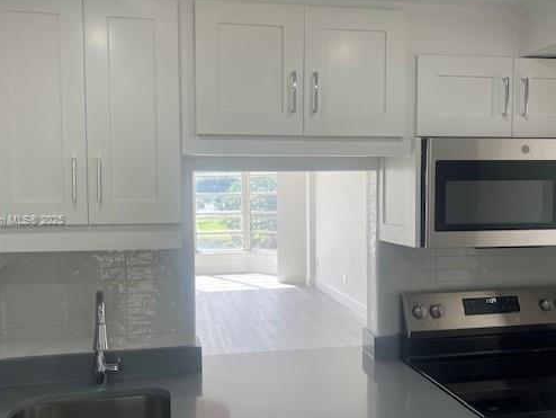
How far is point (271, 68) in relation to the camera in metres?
1.86

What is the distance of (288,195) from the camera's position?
5.39 metres

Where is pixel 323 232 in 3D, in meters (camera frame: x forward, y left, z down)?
(5.09, -0.41, 0.22)

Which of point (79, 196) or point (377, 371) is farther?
point (377, 371)

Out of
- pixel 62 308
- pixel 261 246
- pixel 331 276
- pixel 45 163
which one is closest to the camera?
pixel 45 163

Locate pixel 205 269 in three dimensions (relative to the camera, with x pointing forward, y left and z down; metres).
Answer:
(6.72, 0.87, 0.73)

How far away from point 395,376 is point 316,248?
3021 millimetres

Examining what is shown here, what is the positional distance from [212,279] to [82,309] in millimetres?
2498

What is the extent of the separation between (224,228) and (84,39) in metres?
5.19

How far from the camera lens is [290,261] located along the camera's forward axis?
4.57 metres

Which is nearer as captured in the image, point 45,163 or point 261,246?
point 45,163

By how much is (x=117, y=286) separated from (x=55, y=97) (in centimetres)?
73

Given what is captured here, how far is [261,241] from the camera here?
670 cm

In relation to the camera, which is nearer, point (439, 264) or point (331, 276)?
point (439, 264)

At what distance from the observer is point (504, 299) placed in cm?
231

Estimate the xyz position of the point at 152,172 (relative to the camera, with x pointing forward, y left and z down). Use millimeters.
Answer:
(1789, 402, -115)

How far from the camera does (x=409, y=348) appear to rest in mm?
2221

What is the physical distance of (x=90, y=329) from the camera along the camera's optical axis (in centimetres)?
205

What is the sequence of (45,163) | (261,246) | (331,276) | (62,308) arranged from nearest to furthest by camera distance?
(45,163) → (62,308) → (331,276) → (261,246)

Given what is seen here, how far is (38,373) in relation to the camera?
199cm

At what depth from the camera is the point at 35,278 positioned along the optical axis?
2.01 m

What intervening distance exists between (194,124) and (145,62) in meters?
0.24

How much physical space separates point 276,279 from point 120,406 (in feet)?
7.92
